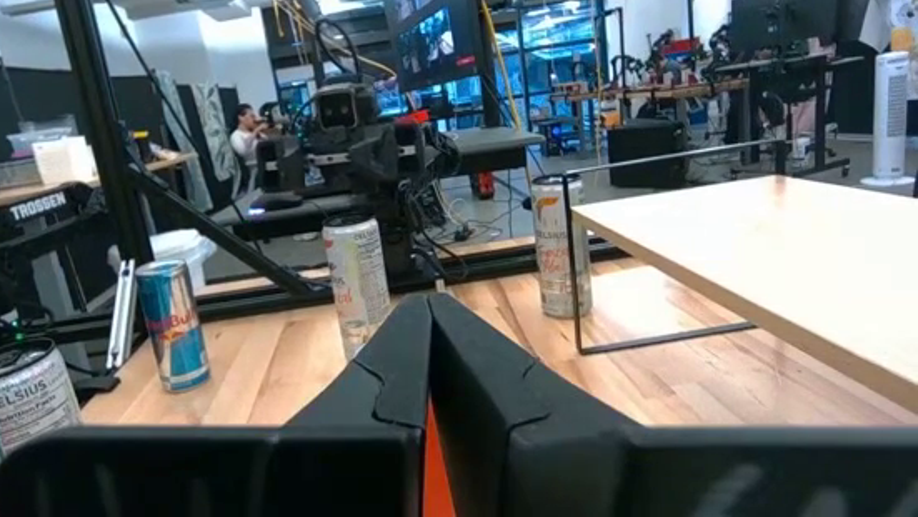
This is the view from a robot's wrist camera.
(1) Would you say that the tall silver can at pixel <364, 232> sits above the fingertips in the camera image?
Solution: yes
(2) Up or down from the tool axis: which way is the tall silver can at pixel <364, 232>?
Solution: down
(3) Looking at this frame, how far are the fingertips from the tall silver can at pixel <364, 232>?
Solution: 38.7 centimetres
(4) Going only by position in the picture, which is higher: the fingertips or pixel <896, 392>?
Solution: the fingertips
